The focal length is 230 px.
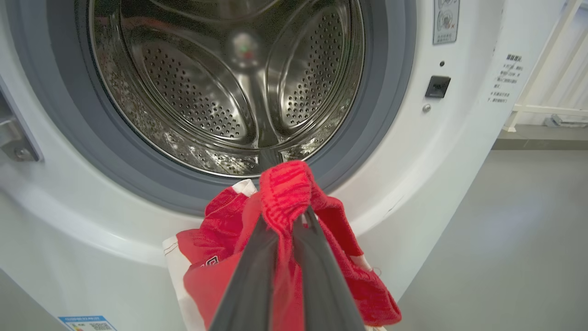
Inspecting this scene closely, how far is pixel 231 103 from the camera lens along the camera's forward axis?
0.465 metres

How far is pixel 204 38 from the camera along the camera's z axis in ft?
1.297

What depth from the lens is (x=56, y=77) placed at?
6.17 inches

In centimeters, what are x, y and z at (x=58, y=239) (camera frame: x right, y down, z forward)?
(-23.6, 7.9, 21.2)

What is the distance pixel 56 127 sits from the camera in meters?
0.175

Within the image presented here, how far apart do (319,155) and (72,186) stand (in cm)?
25.4

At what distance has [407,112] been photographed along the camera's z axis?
0.733ft

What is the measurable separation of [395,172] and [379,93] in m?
0.101

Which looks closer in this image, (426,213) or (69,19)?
(69,19)

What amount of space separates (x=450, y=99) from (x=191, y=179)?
0.294m

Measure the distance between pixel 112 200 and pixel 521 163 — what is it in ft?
4.817

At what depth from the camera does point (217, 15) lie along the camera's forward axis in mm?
374

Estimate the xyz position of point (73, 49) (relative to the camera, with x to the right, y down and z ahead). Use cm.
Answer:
(-17.0, -8.6, 16.3)

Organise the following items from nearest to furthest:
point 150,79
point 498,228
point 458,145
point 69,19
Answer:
1. point 69,19
2. point 458,145
3. point 150,79
4. point 498,228

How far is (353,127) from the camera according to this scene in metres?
0.245

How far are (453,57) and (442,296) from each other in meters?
0.509

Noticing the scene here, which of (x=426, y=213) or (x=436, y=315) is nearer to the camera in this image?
(x=426, y=213)

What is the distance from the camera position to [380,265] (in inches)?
13.46

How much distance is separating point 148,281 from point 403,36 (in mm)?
376

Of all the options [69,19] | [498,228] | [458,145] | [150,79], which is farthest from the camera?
[498,228]

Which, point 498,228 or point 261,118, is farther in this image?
point 498,228

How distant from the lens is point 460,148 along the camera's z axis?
239mm

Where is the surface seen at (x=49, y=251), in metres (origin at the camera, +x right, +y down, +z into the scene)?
(-0.253, 0.094, 0.217)
